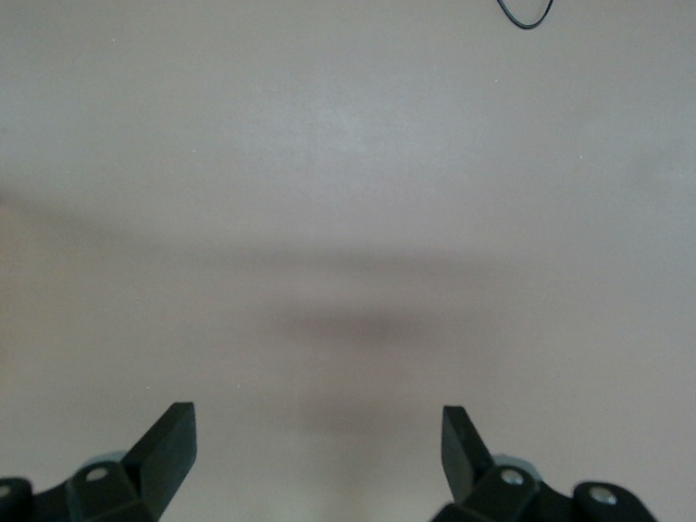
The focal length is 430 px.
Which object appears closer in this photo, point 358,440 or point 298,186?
point 298,186

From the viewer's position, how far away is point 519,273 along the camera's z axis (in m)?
0.583

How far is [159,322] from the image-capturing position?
1.948 feet

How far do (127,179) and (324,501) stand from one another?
1.733ft

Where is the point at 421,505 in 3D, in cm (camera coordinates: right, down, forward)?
(10.3, 38.3, 67.2)

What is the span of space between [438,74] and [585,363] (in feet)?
1.443

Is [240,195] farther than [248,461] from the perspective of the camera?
No

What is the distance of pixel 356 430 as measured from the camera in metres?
0.624

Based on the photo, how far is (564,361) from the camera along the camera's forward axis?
0.606 metres

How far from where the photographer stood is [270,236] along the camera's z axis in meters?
0.571

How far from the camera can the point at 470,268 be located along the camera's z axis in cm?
58.2

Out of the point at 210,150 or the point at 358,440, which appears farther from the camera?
the point at 358,440

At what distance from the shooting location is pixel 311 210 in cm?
56.5

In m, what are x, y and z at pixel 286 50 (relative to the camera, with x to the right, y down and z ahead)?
(-0.083, -0.254, 0.530)

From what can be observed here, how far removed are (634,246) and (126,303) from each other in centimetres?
68.4

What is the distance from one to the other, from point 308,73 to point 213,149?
15.2 cm

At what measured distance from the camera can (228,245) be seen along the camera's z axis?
57.3cm

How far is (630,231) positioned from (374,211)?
338mm

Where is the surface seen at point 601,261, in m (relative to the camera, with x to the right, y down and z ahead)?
(0.330, 0.005, 0.580)

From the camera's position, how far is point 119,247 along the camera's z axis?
573mm

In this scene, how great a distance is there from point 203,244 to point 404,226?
0.266 m
